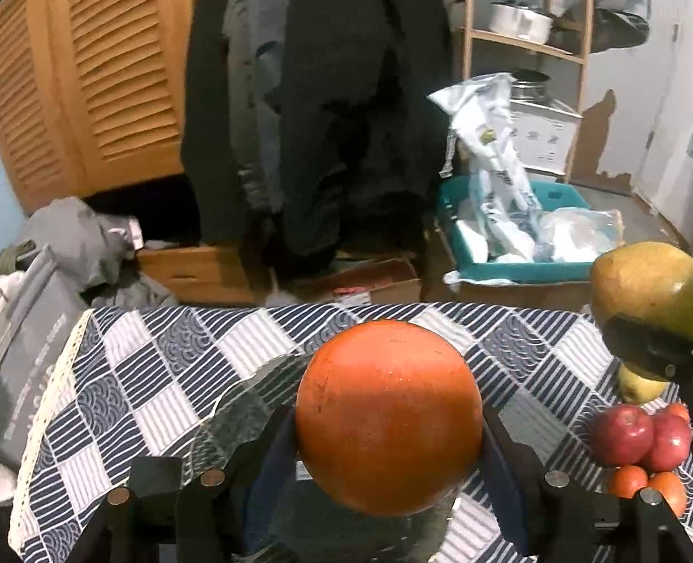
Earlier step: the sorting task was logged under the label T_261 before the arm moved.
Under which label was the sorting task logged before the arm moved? T_261
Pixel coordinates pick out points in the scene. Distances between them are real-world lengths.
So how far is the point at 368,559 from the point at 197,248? 767 mm.
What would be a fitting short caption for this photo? Robot gripper with fruit over a table
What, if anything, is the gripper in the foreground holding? It is holding a round orange fruit between its two black fingers.
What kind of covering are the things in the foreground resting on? A blue and white patterned tablecloth
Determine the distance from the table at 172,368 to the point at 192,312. 78 mm.
